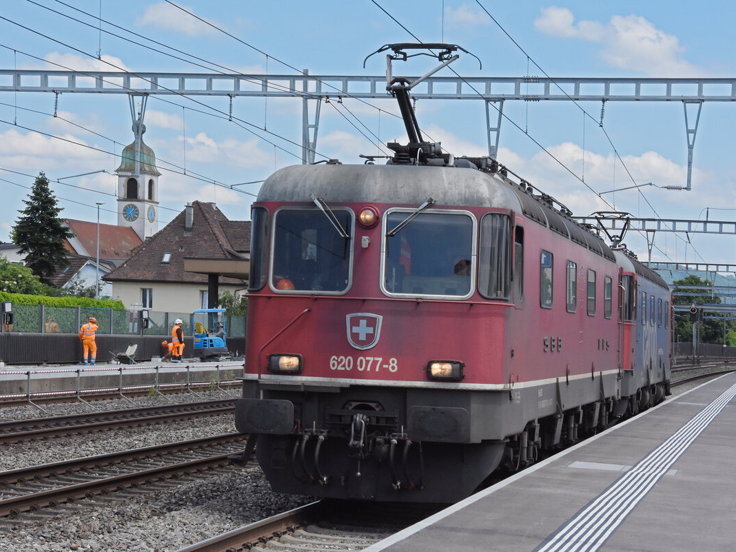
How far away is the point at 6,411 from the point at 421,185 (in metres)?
13.0

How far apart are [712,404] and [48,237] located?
56.8 meters

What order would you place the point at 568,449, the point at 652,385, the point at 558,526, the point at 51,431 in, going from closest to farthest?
the point at 558,526
the point at 568,449
the point at 51,431
the point at 652,385

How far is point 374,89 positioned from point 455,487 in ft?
59.7

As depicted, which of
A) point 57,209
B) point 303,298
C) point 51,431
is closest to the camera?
point 303,298

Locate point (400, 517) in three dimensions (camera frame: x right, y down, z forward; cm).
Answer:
(32, 240, 1036)

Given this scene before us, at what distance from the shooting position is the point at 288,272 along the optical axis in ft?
32.8

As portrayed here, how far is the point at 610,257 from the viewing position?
17522mm

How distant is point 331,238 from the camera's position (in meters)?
9.97

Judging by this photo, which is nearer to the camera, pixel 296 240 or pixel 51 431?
pixel 296 240

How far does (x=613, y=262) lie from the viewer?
17868 mm

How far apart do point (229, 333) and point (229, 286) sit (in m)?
20.6

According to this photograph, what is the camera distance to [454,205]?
9890mm

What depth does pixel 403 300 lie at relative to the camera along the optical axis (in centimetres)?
969

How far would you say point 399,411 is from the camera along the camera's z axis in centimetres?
955

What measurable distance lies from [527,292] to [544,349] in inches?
48.9

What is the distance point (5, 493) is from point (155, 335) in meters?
30.6

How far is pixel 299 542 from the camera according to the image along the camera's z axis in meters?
8.85

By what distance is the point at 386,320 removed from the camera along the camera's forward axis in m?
9.68

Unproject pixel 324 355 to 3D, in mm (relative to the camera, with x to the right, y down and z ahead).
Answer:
(-408, 738, 9721)

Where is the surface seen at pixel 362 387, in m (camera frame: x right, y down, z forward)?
(-0.05, 1.03, 9.66)

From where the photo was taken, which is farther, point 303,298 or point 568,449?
point 568,449

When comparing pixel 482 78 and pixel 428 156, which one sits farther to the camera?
pixel 482 78
